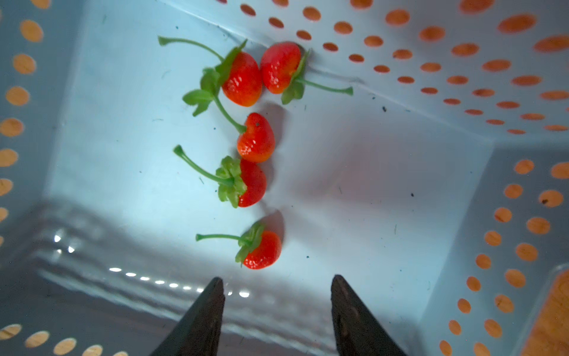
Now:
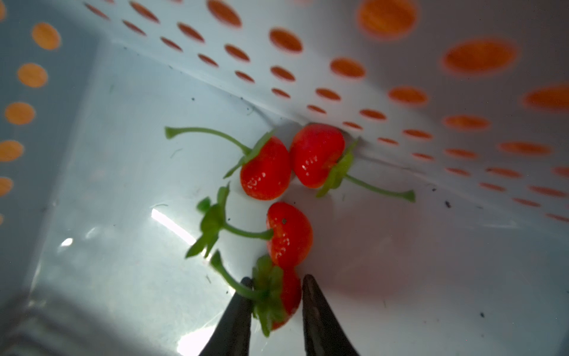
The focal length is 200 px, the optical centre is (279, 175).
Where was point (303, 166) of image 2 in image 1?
[271, 77]
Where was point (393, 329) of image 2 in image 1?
[348, 209]
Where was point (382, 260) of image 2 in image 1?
[337, 156]
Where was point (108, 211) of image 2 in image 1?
[111, 129]
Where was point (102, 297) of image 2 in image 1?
[113, 203]
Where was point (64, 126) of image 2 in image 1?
[65, 52]
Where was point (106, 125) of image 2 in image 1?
[103, 53]
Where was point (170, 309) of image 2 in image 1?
[171, 208]
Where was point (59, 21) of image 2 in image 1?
out of view
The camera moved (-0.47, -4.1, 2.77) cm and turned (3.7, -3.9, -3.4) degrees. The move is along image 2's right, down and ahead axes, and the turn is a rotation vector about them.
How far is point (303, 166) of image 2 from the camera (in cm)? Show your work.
Match in image 1: (271, 77)
Lens distortion: small, but non-square pixels can throw off triangulation
Estimated depth ≈ 8.7 cm
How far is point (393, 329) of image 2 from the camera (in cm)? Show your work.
Match in image 1: (348, 209)
Lens distortion: small, but non-square pixels can throw off triangulation
Estimated depth ≈ 10.3 cm
